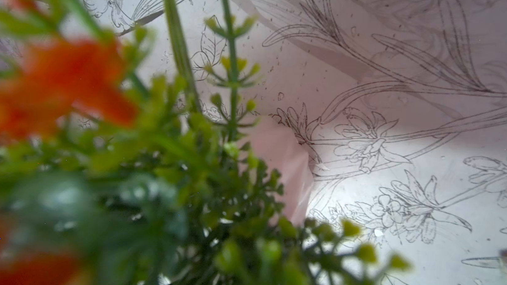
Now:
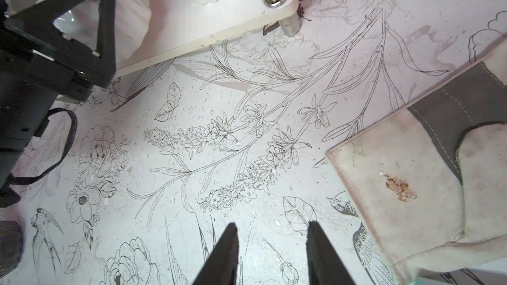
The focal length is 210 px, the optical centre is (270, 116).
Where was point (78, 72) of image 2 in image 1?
moved
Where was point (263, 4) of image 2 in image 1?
out of view
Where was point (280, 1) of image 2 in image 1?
out of view
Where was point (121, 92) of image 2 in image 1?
[125, 7]
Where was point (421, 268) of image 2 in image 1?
out of view
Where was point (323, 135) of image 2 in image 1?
out of view
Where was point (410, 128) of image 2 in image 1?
out of view
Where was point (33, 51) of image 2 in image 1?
out of view
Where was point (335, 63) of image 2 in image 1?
out of view
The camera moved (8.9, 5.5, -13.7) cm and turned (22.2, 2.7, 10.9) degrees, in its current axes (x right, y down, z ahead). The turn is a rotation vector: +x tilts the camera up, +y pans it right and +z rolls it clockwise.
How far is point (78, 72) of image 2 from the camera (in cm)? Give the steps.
In image 1: it moved, so can't triangulate
Depth ≈ 17.9 cm
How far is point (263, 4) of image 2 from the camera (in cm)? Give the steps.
In image 1: out of view, so can't triangulate
Depth ≈ 21.9 cm
